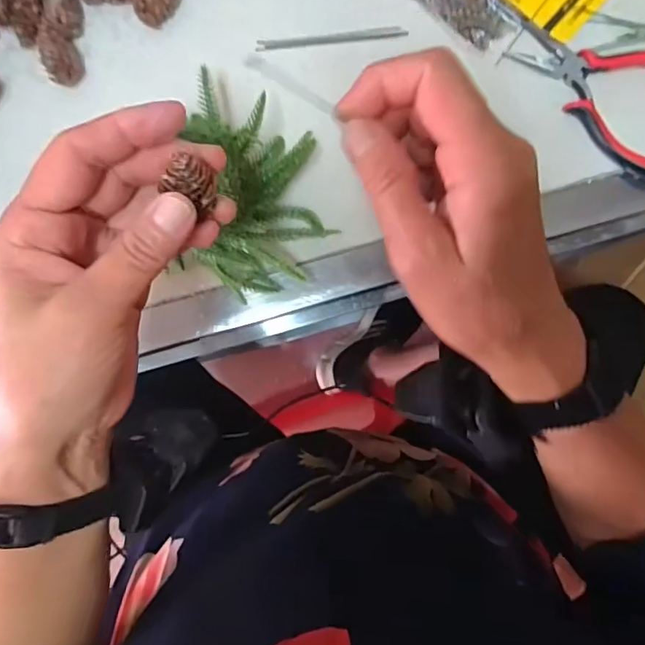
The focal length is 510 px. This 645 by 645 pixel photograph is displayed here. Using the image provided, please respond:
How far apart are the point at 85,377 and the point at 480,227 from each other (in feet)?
0.502

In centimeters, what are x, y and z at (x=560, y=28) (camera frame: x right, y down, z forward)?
(16.5, -20.6, 34.5)

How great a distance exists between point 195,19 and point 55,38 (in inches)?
3.71

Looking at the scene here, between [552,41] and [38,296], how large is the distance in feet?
1.160

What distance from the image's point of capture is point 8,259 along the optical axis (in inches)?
7.25

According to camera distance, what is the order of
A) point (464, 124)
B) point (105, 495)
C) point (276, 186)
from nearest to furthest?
point (464, 124) < point (105, 495) < point (276, 186)

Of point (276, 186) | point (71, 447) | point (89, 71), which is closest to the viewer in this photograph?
point (71, 447)

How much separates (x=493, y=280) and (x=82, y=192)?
0.159m

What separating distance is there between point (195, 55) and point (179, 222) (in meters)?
0.226

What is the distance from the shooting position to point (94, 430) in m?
0.215

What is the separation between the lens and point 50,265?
19.1cm

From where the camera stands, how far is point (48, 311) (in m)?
0.183

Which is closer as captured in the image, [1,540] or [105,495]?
[1,540]

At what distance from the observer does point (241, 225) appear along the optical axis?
12.12 inches

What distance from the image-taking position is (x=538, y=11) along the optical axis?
0.344m

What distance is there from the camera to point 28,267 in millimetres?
186

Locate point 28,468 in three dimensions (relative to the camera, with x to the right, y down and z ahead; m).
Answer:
(-0.113, 0.055, 0.201)

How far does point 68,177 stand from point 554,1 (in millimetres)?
343

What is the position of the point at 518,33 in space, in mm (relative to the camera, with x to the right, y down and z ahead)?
(135, -202, 344)

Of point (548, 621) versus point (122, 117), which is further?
point (548, 621)

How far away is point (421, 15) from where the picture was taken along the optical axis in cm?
34.6

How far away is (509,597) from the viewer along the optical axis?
33.6cm

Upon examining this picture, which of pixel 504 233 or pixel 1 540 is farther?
pixel 1 540
